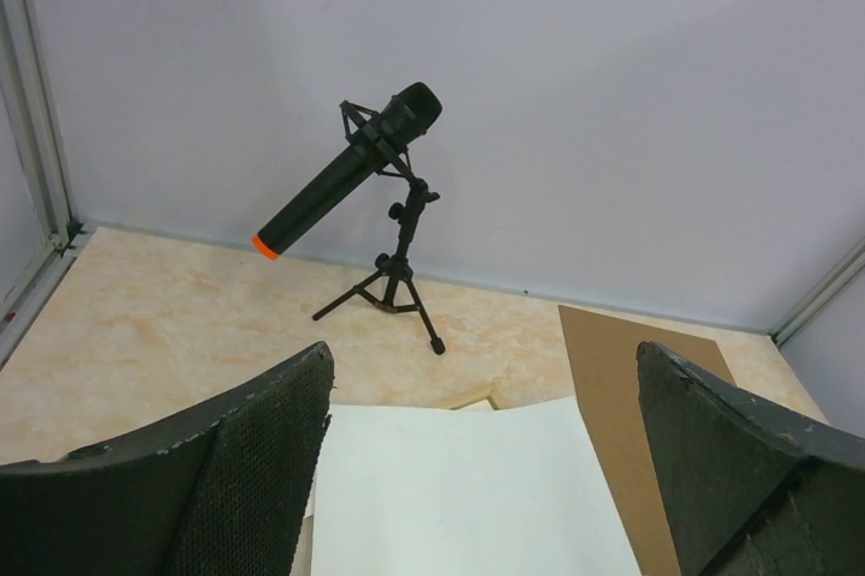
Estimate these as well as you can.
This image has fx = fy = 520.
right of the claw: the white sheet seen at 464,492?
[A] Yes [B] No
B
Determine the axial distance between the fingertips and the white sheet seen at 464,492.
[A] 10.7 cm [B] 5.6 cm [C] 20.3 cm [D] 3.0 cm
A
